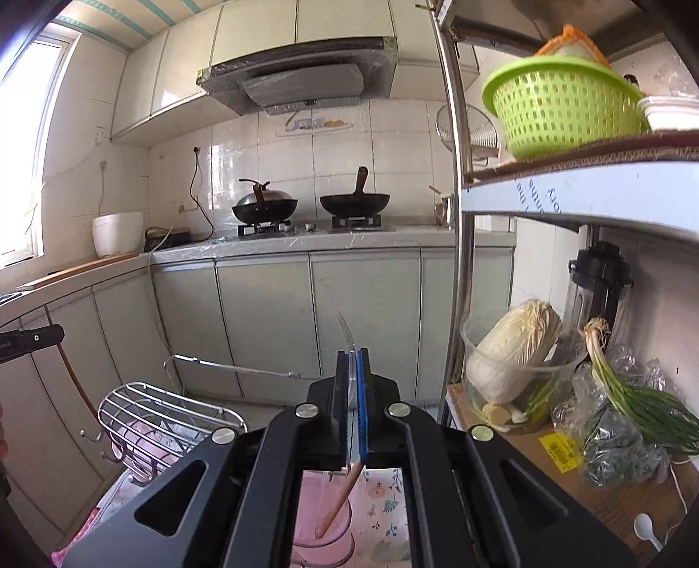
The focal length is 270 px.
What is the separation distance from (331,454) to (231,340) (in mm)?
1107

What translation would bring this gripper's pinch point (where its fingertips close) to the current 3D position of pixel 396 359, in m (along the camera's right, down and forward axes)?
(0.174, 0.243, 0.896)

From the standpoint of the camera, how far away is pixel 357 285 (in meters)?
0.951

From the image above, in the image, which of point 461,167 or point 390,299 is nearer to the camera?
point 461,167

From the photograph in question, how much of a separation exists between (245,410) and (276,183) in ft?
3.958

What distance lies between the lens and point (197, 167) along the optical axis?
4.487ft

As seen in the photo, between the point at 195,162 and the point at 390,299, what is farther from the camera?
the point at 195,162

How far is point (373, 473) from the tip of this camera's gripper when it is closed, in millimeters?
295

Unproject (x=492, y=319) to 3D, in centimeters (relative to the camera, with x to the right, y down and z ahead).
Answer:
(26.2, 5.7, 44.9)

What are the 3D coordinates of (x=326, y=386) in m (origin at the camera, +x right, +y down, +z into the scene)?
(-0.010, 0.037, 0.098)

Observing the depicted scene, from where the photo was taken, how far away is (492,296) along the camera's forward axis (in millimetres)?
931

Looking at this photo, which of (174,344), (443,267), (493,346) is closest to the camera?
(493,346)

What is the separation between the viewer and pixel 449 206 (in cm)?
109.1

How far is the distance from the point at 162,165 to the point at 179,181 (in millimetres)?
232

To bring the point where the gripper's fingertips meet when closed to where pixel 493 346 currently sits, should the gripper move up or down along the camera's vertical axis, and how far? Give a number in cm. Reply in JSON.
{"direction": "down", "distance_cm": 5.5}

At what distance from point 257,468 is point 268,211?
3.765 ft

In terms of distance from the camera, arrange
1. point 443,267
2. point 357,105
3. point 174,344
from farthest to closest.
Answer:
point 357,105
point 174,344
point 443,267

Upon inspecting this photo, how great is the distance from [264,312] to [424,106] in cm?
136.9

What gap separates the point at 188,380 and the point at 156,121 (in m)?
1.428

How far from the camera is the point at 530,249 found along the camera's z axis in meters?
0.768

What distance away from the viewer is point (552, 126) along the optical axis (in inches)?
5.78

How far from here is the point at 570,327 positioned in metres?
0.378

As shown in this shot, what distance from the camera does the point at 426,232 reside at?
885mm

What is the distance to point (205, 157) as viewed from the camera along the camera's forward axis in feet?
4.436

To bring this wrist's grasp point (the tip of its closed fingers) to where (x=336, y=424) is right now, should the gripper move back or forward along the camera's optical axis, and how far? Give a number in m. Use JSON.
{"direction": "back", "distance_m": 0.051}

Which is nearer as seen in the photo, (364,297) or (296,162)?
(364,297)

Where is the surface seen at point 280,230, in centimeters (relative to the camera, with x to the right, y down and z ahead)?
(-33.0, -26.5, 119.6)
